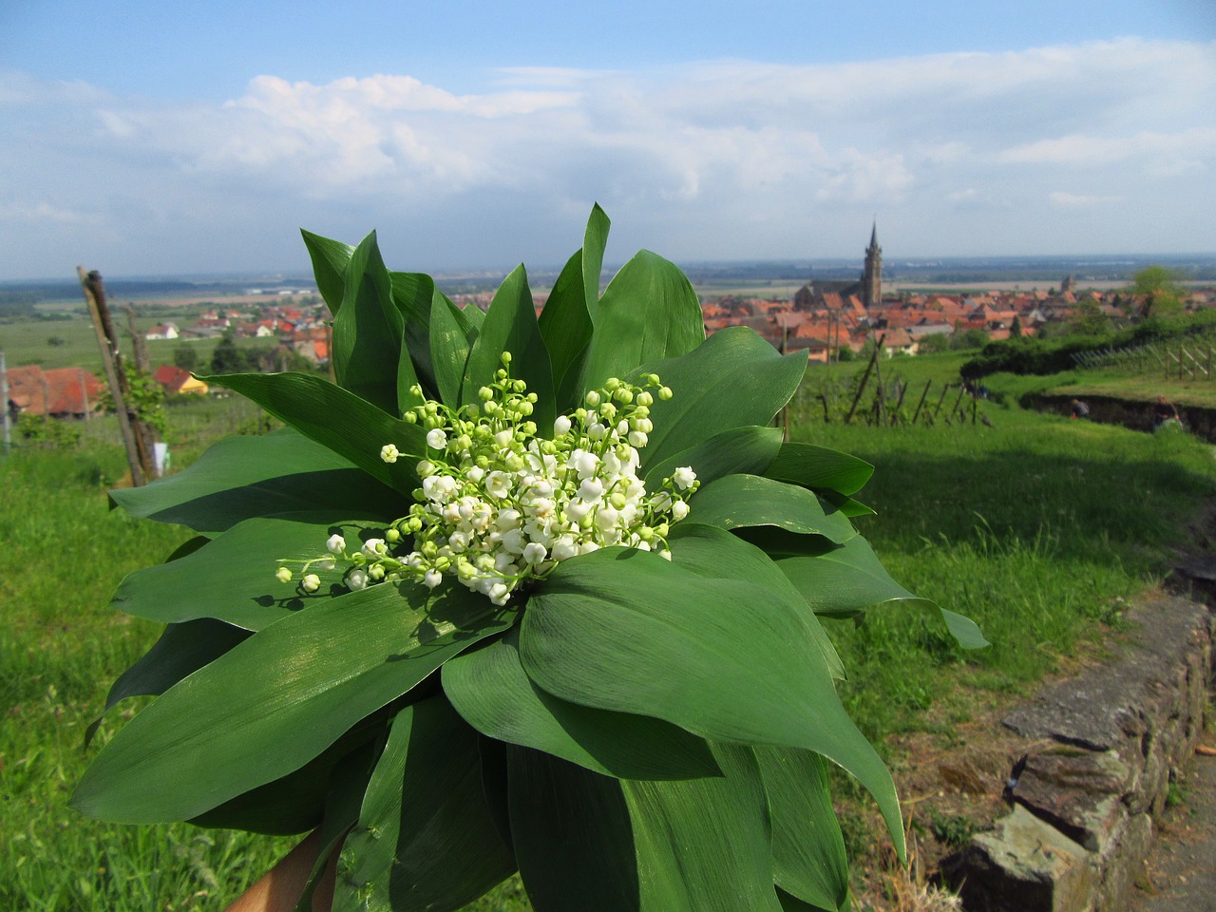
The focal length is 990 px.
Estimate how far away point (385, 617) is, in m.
1.228
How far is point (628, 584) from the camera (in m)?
1.162
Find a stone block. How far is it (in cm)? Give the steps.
Position in the image: (1076, 793)
Opposite edges: (1021, 773), (1125, 812)
Apparent size = sqrt((1125 - 1021)^2 + (812 - 773)^2) = 111 px
Physical size: about 31.9 cm
Distance from the camera = focal length * physical size / apparent size = 990 * 31.9 / 111 = 284.5 cm
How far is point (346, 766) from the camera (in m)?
1.251
